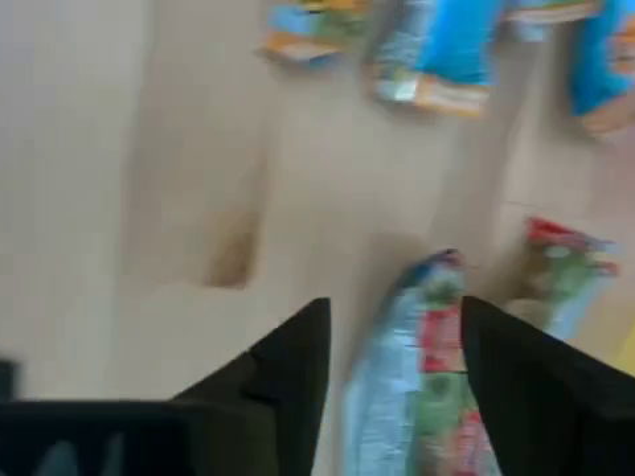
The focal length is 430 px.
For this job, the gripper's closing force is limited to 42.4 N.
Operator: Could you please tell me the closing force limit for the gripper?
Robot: 42.4 N
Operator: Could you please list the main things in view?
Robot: Wrapped snack packets, a pale wood-look surface, black gripper fingers
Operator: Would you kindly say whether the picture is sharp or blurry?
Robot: It is blurry
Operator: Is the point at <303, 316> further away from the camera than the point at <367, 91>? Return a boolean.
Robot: False
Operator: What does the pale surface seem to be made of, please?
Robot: Wood or wood-look laminate
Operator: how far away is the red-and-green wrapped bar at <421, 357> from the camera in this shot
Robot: 15.7 centimetres
